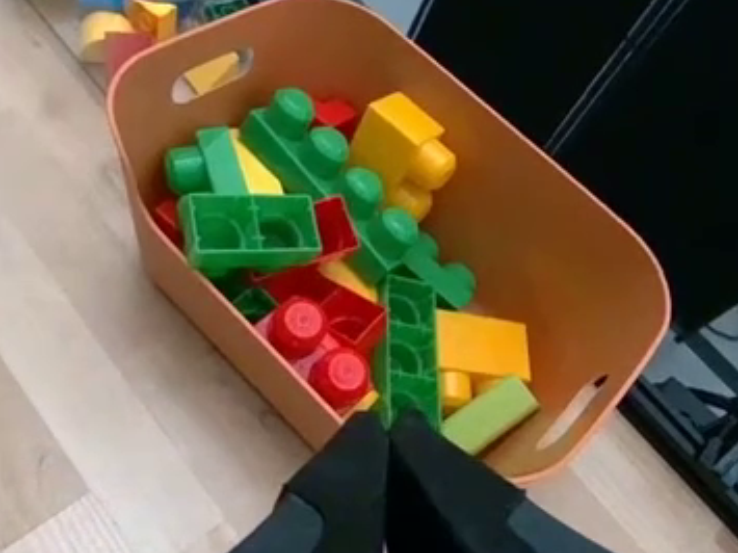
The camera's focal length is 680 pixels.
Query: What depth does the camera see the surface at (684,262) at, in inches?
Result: 61.7 inches.
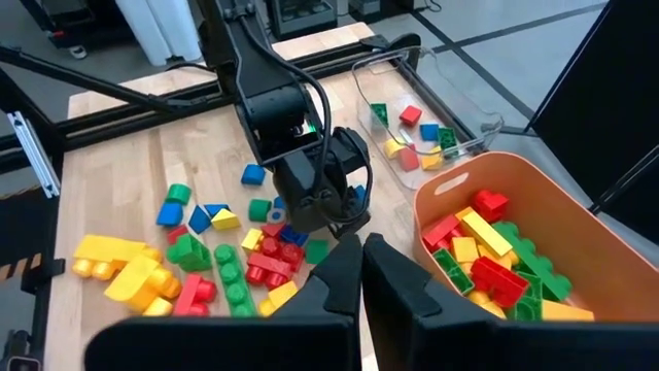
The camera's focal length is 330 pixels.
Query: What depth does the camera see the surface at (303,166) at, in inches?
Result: 13.6 inches.
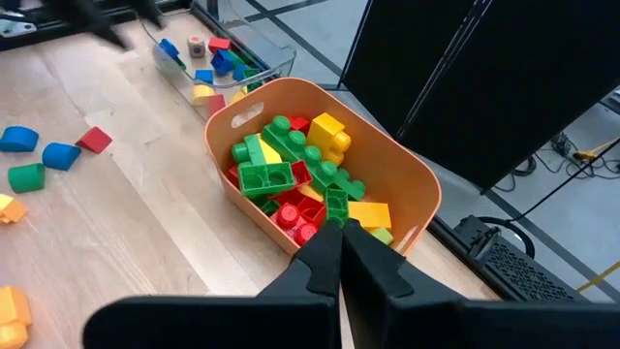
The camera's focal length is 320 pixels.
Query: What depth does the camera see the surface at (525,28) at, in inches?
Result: 43.0 inches.
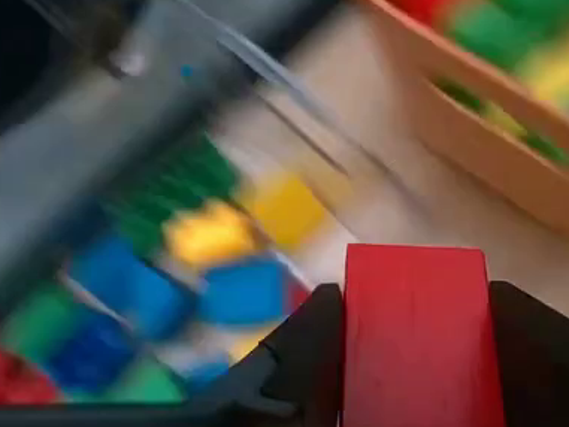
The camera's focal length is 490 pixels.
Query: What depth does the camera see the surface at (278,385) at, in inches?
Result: 2.5 inches.
